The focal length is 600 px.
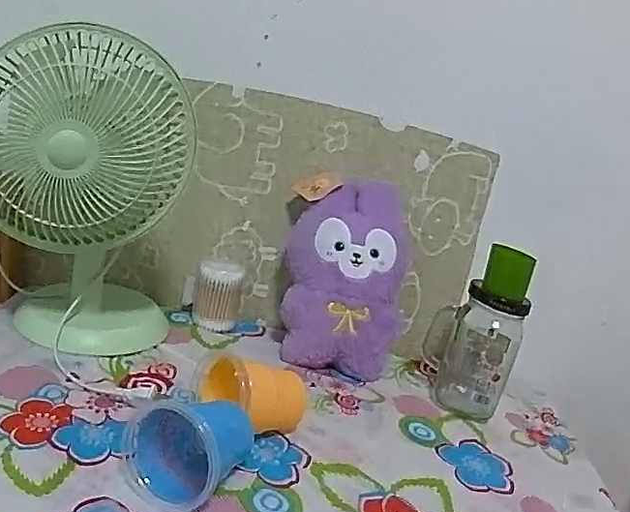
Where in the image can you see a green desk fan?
[75, 192]

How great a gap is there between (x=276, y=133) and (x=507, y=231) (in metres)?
0.312

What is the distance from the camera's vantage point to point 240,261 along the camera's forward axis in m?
0.734

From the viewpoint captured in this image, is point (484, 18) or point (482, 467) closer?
point (482, 467)

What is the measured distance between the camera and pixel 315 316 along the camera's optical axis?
64.4 cm

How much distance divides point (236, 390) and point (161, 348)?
0.579 feet

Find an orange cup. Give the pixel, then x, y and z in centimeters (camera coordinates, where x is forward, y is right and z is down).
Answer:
[255,395], at (45.7, -4.6, 10.9)

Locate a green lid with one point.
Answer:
(510, 272)

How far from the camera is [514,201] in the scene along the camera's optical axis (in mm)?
739

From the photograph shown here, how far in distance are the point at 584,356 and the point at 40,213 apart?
721 mm

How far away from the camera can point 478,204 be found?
738mm

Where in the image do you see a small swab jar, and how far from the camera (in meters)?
[218, 295], 0.692 meters

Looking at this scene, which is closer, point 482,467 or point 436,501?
point 436,501

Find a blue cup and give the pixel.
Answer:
(187,453)

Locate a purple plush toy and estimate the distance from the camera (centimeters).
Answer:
(342, 279), 64.6 centimeters

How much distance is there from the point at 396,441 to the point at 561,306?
0.366 m

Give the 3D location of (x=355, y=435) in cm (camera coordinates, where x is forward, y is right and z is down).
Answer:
(54.2, 4.1, 16.5)

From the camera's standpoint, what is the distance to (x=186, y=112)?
511mm

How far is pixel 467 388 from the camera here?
24.91 inches

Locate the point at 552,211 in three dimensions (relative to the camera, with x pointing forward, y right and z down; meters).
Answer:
(0.746, 0.314, -0.073)

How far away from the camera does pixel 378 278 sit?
25.80 inches

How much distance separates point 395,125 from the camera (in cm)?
71.0

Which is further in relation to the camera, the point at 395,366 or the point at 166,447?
the point at 395,366
